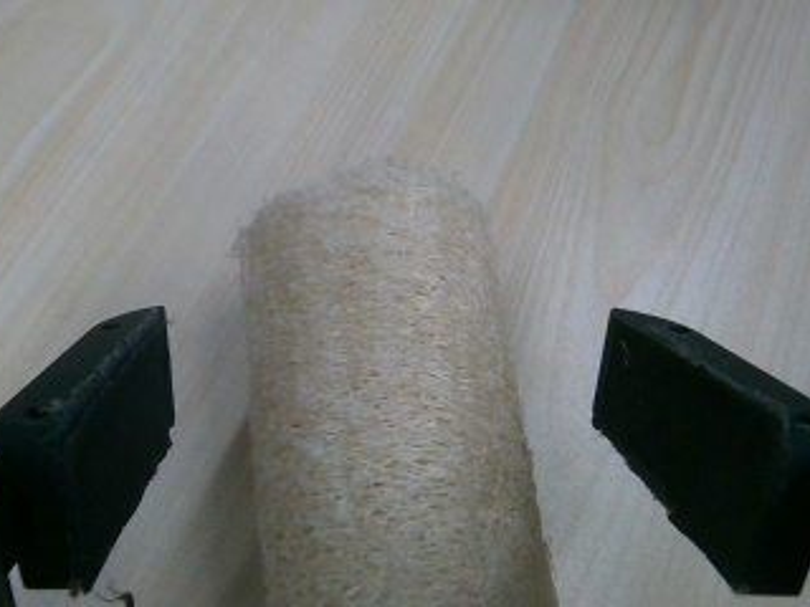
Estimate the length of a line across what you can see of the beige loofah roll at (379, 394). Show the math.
Physical size ≈ 4.3 cm
Edge pixels: (251, 412), (509, 377)
Size in the image = √((509 − 251)² + (412 − 377)²) = 260 px
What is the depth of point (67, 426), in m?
0.063
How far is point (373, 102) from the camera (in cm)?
15.8
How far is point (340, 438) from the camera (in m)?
0.079
